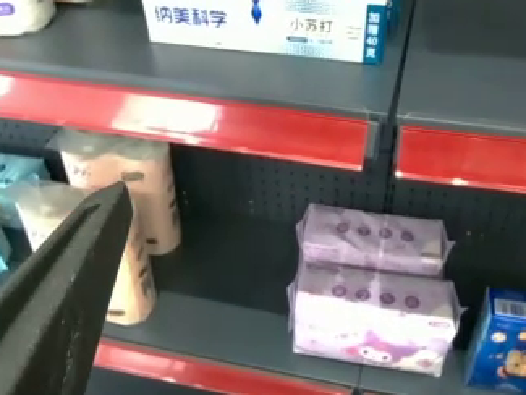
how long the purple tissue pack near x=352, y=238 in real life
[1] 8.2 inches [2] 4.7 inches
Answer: 1
